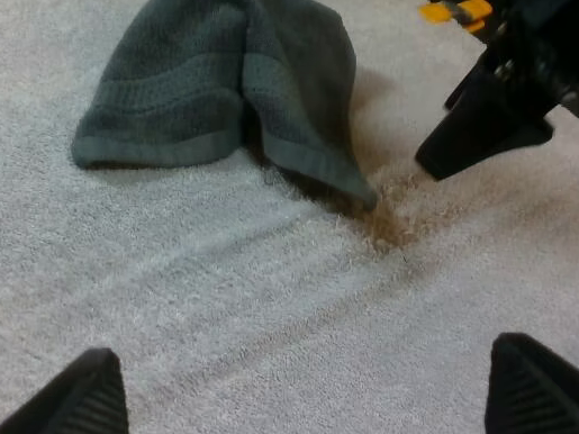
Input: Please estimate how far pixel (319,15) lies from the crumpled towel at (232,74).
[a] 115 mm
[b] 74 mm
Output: [a] 115 mm
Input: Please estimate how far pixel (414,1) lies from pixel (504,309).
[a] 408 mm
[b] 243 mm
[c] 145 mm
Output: [a] 408 mm
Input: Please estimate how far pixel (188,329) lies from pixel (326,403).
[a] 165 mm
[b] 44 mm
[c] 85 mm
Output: [c] 85 mm
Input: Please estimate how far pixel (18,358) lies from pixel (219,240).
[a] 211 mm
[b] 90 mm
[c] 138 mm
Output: [c] 138 mm
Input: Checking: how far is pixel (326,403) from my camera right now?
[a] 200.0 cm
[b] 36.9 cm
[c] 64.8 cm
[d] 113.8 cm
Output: [b] 36.9 cm
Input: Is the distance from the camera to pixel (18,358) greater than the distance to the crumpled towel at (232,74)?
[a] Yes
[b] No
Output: [b] No
